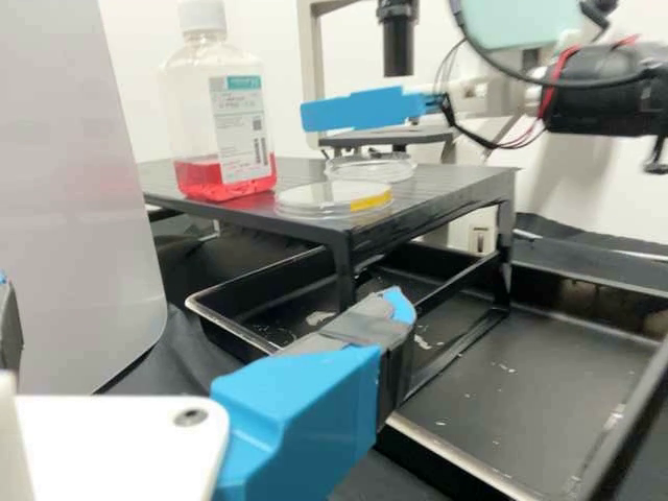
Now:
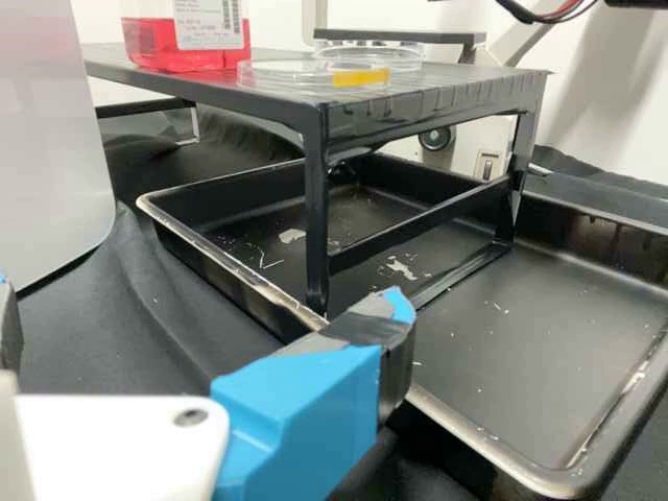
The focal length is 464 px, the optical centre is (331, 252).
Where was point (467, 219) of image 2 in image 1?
[468, 289]
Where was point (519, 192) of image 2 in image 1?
[509, 264]
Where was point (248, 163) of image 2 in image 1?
[267, 253]
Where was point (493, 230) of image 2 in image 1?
[492, 296]
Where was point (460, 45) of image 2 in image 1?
[442, 142]
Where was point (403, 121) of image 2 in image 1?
[407, 229]
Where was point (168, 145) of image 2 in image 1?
[194, 243]
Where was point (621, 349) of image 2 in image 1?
[611, 395]
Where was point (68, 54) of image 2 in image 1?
[132, 193]
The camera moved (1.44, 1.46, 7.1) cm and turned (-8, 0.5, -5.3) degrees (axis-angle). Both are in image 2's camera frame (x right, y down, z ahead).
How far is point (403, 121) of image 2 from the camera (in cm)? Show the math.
Match in image 1: (407, 229)
Lens distortion: small
Without the rotation = (407, 229) rotated by (8, -0.5, 5.3) degrees = (409, 170)
Parallax in y = 170 - 121 = 49 px
Pixels from centre = 170 - 252 = -82 px
Depth = (focal length · move down - pixels from centre · move ahead) / parallax = (464 · 1.46 - (-82) · 7.1) / 49 = (677.44 - (-582.2)) / 49 = 1259.64 / 49 = 25.7 cm
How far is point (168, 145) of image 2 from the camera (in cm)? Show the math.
Match in image 1: (194, 243)
Lens distortion: small
Without the rotation = (194, 243) rotated by (8, -0.5, 5.3) degrees = (192, 164)
Parallax in x = 192 - 168 = 24 px
Pixels from centre = 192 - 331 = -139 px
Depth = (focal length · move right - pixels from centre · move ahead) / parallax = (464 · 1.44 - (-139) · 7.1) / 24 = (668.16 - (-986.9)) / 24 = 1655.06 / 24 = 69.0 cm
